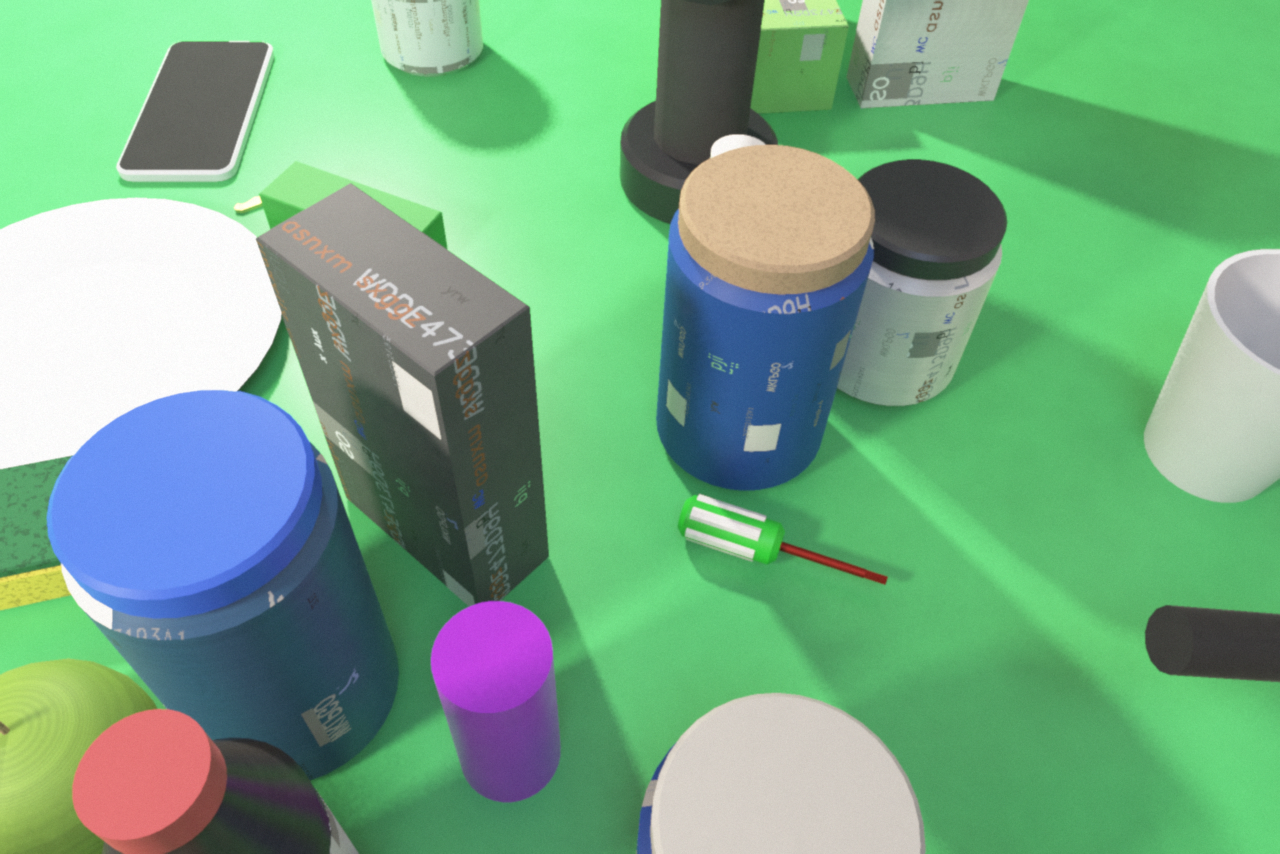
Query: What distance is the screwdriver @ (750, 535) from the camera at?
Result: 45.3cm.
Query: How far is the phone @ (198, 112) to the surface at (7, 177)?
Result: 11.9cm.
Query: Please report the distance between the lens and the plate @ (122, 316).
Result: 54.5cm.
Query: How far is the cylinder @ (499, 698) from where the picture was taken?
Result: 33.0cm.
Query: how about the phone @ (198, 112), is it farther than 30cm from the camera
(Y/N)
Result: Y.
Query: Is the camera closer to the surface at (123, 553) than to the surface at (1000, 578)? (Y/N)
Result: Y.
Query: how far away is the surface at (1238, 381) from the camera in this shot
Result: 43.5cm.
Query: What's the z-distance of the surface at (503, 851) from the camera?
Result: 38.6cm.
